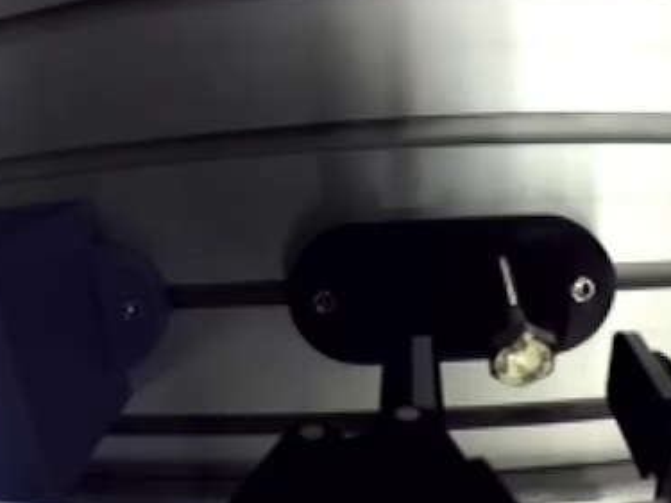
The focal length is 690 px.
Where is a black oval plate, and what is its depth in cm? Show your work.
Location: (421, 289)
Edges: (285, 296), (617, 283)
Apparent size = sqrt((617 - 285)**2 + (296 - 283)**2) = 332 px
True size ~ 10.5 cm
Distance = focal length * true size / apparent size = 690 * 10.5 / 332 = 21.8 cm
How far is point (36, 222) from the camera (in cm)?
18.3
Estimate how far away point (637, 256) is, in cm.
22.0
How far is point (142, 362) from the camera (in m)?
0.224
